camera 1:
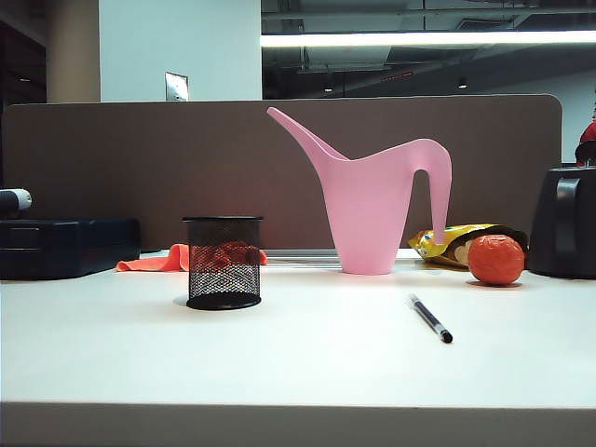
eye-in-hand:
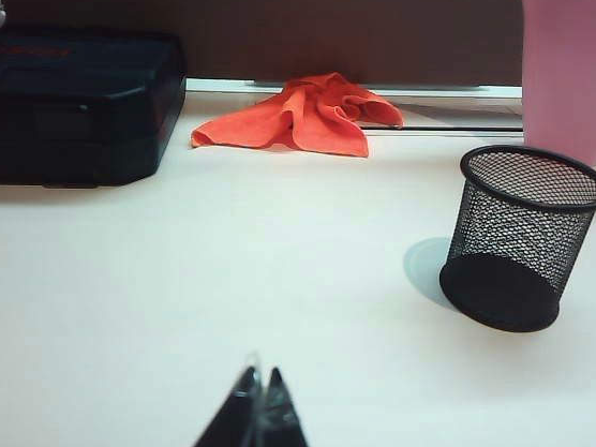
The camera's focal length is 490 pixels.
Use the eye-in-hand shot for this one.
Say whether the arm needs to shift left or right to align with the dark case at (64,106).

Left.

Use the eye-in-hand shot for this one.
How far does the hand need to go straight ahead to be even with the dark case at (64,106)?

335 mm.

